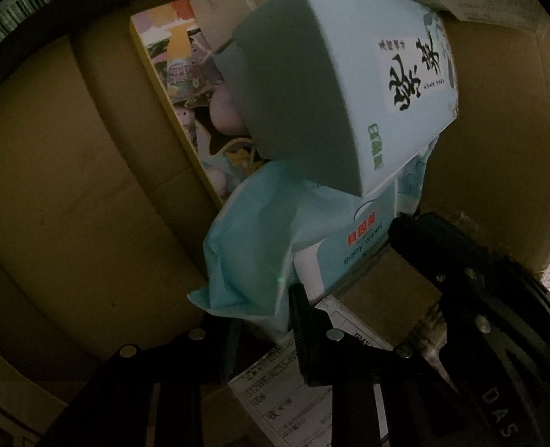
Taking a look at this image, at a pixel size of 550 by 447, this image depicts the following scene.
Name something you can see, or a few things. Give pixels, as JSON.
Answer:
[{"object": "light blue baby wipes pack", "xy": [276, 240]}, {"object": "illustrated flat box", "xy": [177, 91]}, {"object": "white shipping label", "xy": [291, 403]}]

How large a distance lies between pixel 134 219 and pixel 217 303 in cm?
7.3

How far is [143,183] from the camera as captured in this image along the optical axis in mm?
114

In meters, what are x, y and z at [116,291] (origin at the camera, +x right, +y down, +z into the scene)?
(-0.104, 0.044, 0.123)

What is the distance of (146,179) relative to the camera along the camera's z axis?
0.375ft

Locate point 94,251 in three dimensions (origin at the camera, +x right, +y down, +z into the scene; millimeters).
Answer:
(-108, 15, 109)

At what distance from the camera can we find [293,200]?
95 millimetres

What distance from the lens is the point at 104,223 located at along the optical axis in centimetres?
10.9

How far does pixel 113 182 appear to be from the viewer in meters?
0.105

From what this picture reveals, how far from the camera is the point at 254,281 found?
3.78 inches

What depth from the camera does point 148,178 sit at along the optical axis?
11.5cm

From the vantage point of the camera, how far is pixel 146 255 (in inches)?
5.09

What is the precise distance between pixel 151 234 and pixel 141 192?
0.027m

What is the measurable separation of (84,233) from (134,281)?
4.6 cm
